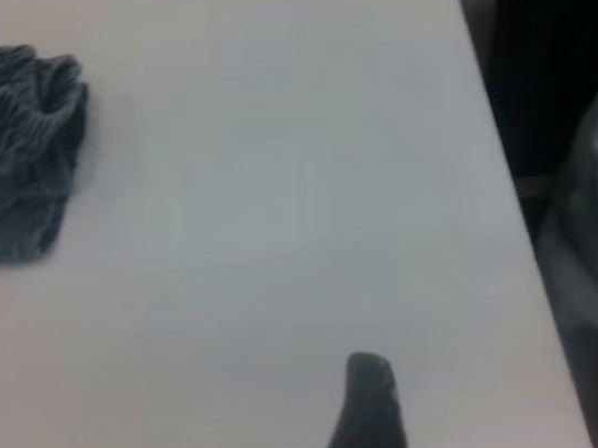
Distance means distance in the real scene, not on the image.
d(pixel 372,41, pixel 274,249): 22.3 cm.
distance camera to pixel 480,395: 40.8 cm.
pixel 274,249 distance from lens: 47.0 cm.
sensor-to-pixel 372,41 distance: 58.1 cm.
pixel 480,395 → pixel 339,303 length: 10.3 cm.
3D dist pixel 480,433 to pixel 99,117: 37.3 cm.
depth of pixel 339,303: 44.5 cm.
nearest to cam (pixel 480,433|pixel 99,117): Pixel 480,433.
